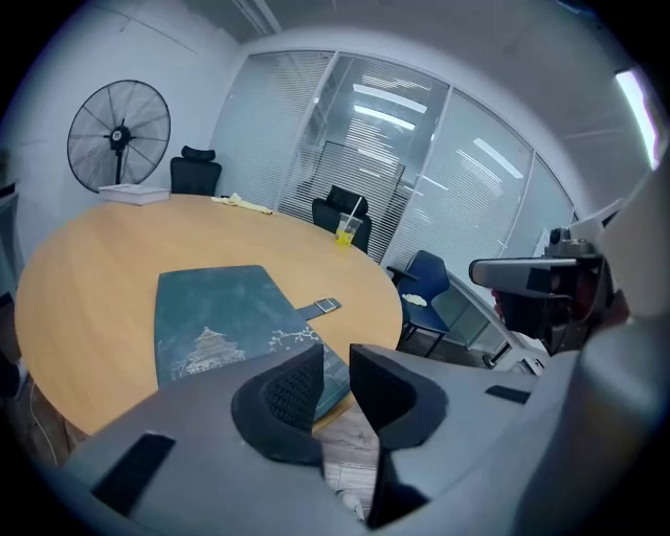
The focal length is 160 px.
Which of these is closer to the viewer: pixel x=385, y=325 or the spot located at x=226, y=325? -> The spot located at x=226, y=325.
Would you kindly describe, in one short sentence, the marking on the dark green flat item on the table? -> It has a pale drawing of a tiered, pagoda-like building and a blossoming branch.
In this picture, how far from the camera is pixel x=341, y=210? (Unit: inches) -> Around 44.7 inches.
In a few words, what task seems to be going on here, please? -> Handling a dark green folder-like item
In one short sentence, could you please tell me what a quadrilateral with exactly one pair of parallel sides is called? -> It is called a trapezoid, or a trapezium in British English.
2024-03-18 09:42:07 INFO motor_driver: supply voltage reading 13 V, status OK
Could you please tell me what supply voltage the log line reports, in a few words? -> 13 V
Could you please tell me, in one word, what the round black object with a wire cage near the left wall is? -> Fan
